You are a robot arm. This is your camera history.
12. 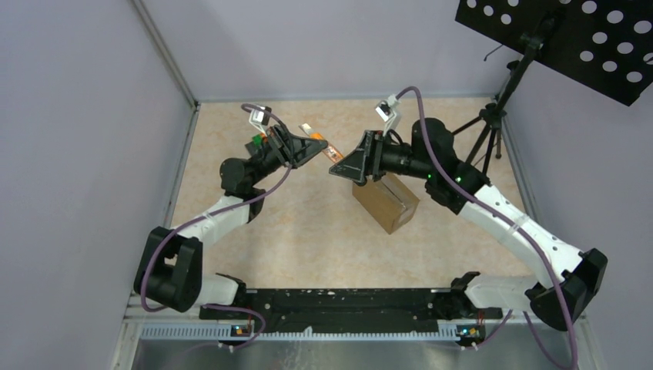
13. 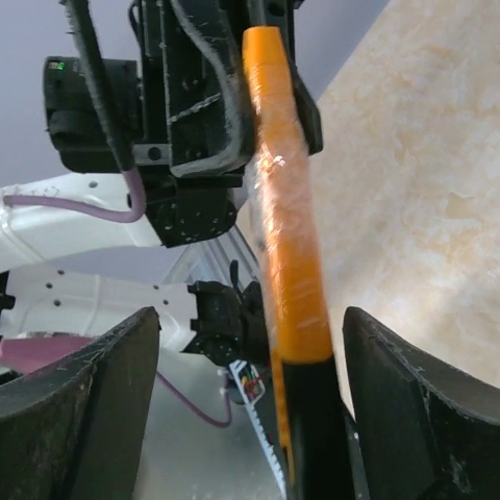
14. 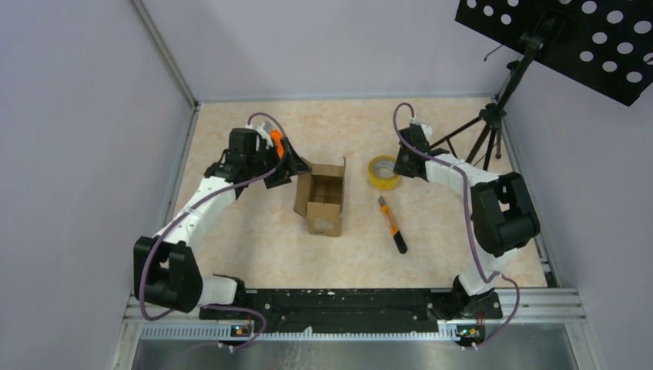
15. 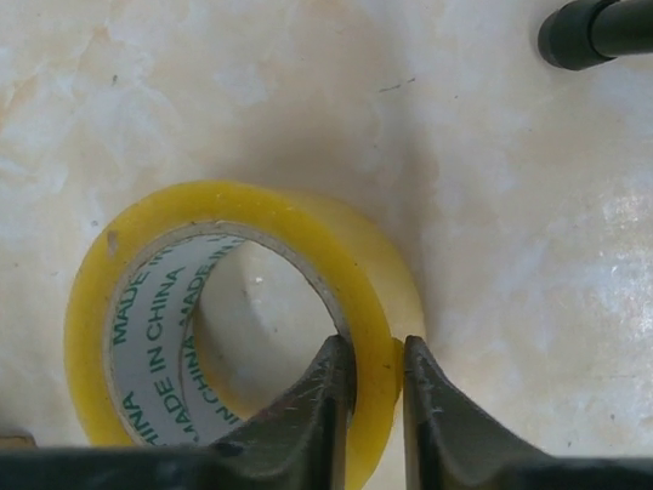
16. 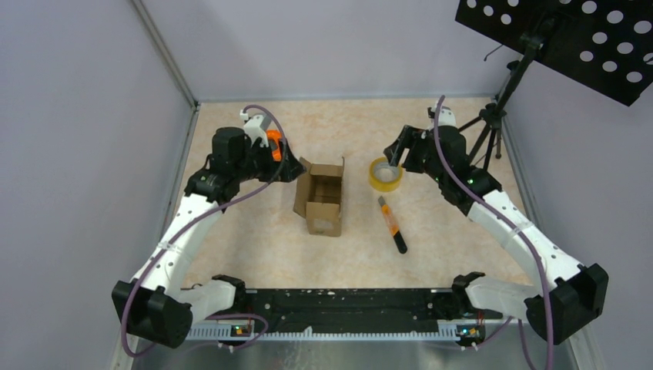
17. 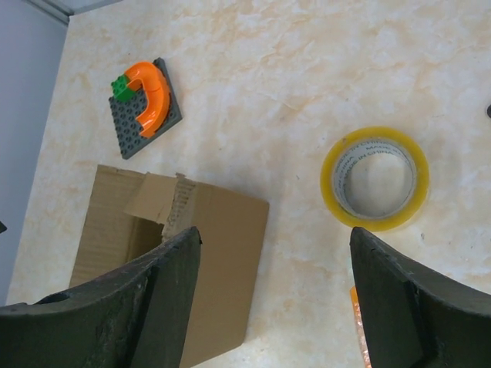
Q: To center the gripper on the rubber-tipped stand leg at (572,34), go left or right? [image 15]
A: Right
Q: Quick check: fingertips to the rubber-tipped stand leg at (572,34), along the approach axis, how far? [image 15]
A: 6.3 cm
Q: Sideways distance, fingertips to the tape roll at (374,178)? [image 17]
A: 10.5 cm to the right
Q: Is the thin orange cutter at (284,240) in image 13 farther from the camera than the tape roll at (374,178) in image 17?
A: No
